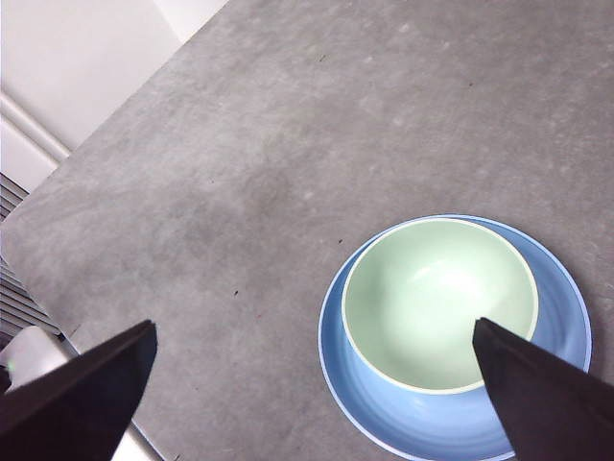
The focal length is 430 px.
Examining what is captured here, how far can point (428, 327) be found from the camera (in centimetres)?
35.8

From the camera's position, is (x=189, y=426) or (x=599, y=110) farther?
(x=599, y=110)

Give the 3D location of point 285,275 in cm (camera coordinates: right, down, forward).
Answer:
(-3.0, 4.8, 44.4)

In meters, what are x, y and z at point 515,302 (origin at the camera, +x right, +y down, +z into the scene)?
(0.149, 0.054, 0.321)

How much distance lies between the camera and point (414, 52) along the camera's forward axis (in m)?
0.571

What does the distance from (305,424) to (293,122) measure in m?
0.380

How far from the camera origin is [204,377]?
412mm

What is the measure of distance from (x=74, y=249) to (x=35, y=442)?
593 mm

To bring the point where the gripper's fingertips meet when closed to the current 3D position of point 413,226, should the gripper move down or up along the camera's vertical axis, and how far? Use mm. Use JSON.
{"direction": "up", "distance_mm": 32}

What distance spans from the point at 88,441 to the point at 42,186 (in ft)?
2.511

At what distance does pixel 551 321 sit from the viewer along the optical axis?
32.4cm

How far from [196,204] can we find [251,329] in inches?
8.35

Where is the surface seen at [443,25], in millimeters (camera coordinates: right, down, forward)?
(172, -272, 580)

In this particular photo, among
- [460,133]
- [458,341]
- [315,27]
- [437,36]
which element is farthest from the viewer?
[315,27]

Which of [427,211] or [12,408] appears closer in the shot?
[12,408]

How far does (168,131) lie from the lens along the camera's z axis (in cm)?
68.7

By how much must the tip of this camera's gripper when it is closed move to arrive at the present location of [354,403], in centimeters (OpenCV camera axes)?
(3.0, 10.5, 21.1)

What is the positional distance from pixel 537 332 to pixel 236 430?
25.7 cm

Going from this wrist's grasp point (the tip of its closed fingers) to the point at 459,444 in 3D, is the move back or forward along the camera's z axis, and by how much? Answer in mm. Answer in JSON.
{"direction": "forward", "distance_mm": 176}

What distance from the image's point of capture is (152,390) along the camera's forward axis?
0.426 meters

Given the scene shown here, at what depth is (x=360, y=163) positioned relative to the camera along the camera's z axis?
1.621 feet

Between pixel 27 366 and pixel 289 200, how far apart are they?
359 mm

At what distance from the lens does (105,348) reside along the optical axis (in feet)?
0.339

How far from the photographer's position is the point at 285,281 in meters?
0.439

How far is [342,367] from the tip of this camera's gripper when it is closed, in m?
0.248

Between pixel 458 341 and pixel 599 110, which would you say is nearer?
pixel 458 341

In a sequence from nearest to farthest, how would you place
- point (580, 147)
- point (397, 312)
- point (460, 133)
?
point (397, 312) < point (580, 147) < point (460, 133)
